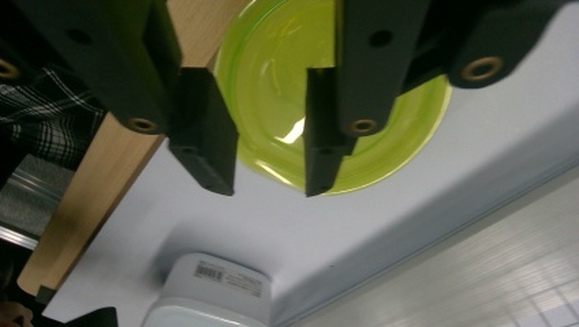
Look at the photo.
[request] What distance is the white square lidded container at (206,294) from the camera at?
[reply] It's about 26.3 centimetres away.
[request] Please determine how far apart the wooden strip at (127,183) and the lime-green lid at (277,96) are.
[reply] Around 17.4 centimetres, point to point.
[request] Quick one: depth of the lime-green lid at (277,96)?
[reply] It's about 17.8 centimetres away.
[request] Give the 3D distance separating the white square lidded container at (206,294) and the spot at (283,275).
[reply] Straight line: 8.8 centimetres.
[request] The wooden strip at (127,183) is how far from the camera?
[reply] It's roughly 26.6 centimetres from the lens.
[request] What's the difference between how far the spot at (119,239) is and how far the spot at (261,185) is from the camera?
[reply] Looks like 5.4 centimetres.
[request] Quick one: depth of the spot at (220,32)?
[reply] Roughly 19.1 centimetres from the viewpoint.
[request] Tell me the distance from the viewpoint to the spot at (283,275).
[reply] It's roughly 32.1 centimetres from the lens.
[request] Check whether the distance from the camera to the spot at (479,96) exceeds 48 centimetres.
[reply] Nope
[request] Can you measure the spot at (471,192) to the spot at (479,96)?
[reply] Estimated: 8.5 centimetres.
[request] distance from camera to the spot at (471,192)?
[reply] Close to 23.9 centimetres.
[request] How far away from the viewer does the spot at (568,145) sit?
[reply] The spot at (568,145) sits about 20.9 centimetres away.
